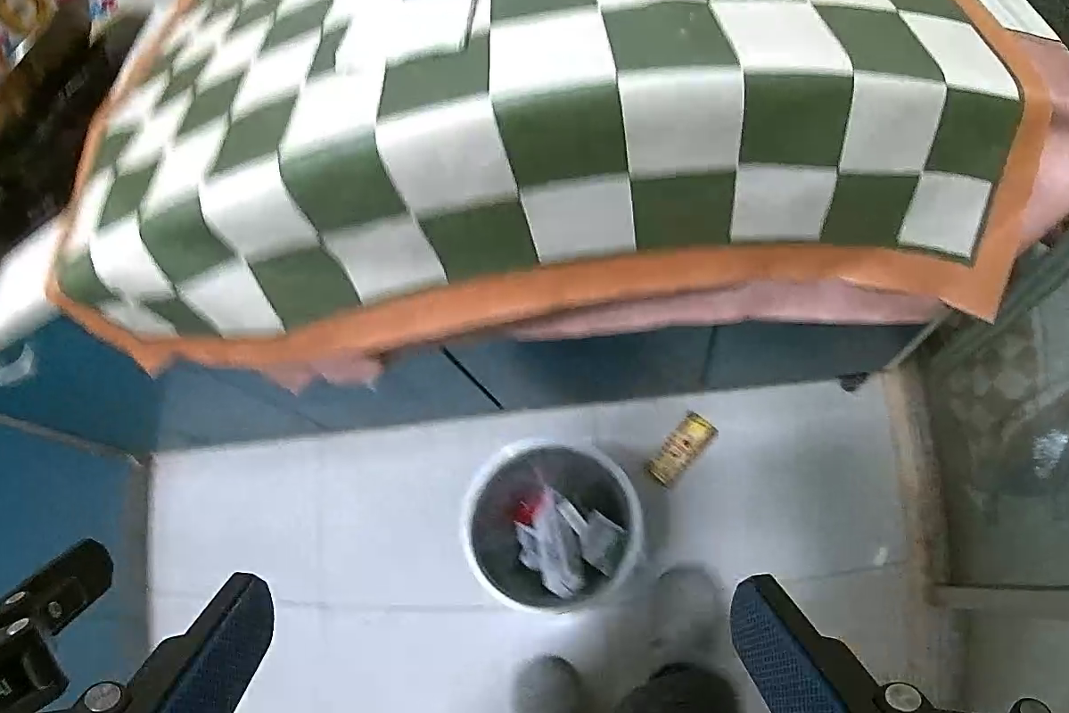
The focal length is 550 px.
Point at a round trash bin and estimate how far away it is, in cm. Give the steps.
Location: (586, 461)
Endpoints: (462, 517), (642, 536)
Span in the image = √((642 - 462)² + (536 - 517)²) = 181 px
Real span ≈ 25.5 cm
Depth = focal length × real span / span in the image = 550 × 25.5 / 181 = 77.5 cm
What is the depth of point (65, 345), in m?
0.536
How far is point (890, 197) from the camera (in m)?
0.306
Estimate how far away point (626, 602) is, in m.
0.931
